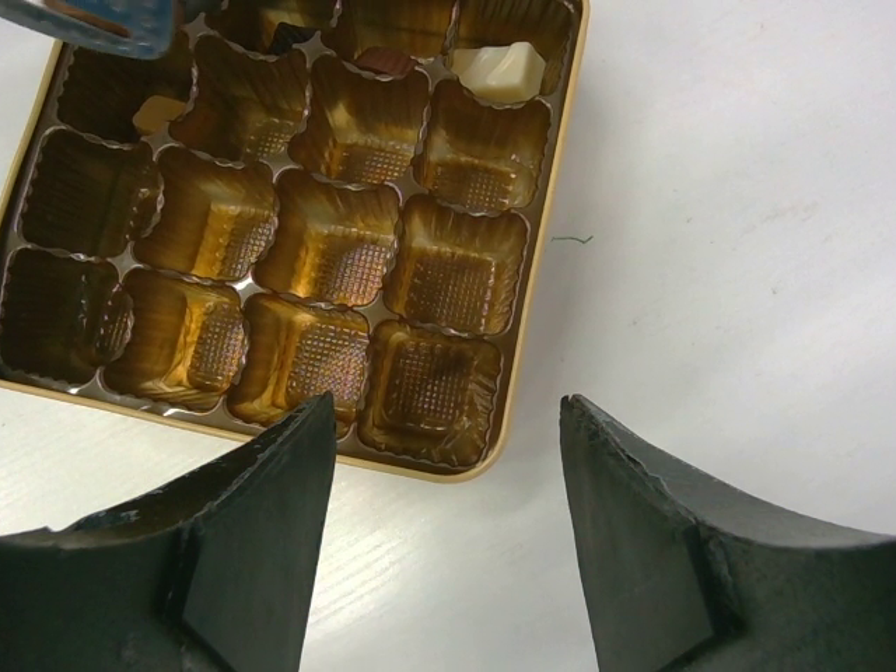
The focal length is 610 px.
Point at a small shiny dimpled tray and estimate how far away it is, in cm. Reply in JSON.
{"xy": [263, 251], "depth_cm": 20.1}
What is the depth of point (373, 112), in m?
0.231
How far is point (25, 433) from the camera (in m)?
0.246
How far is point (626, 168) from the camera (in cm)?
25.4
